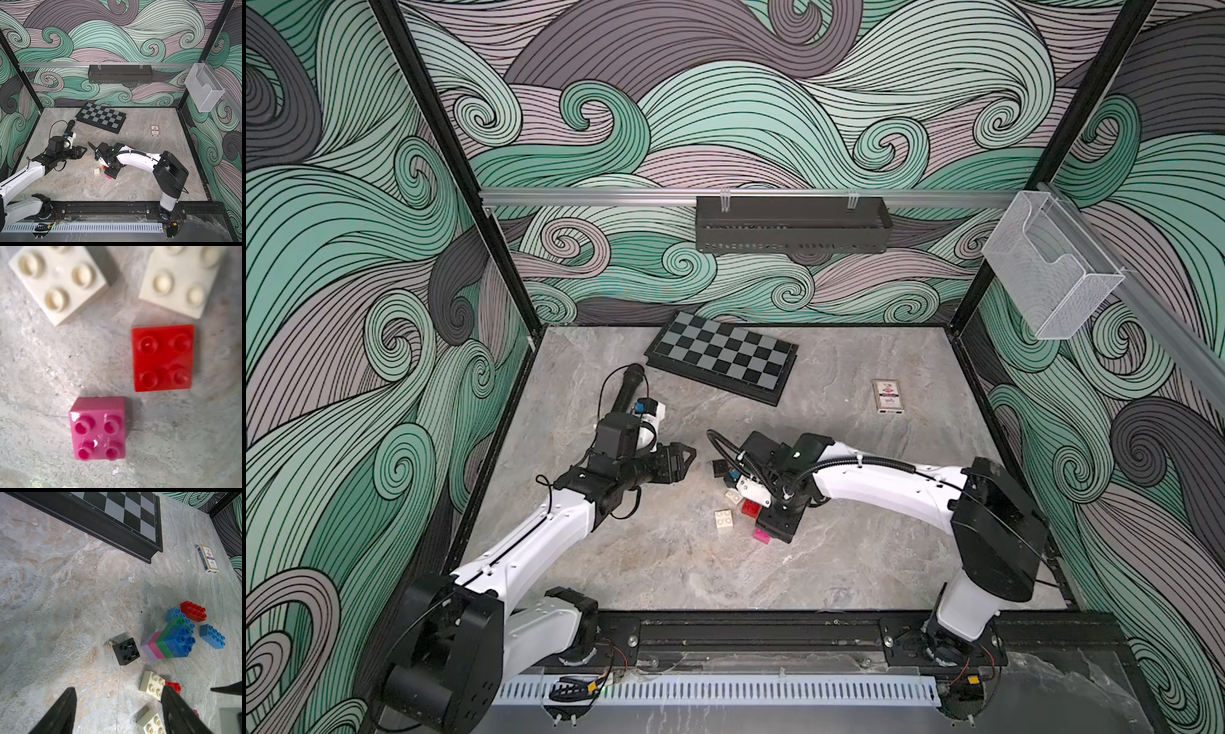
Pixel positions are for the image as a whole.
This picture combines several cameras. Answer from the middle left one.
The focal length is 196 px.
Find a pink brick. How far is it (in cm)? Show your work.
Location: (98, 428)
Edges: (70, 429), (125, 428)
Apparent size = sqrt((125 - 70)^2 + (429 - 428)^2) = 55 px
Physical size: about 3.1 cm
Distance = focal length * physical size / apparent size = 196 * 3.1 / 55 = 11.0 cm
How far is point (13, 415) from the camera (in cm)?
13.1
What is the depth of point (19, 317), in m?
0.11
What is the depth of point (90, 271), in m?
0.09
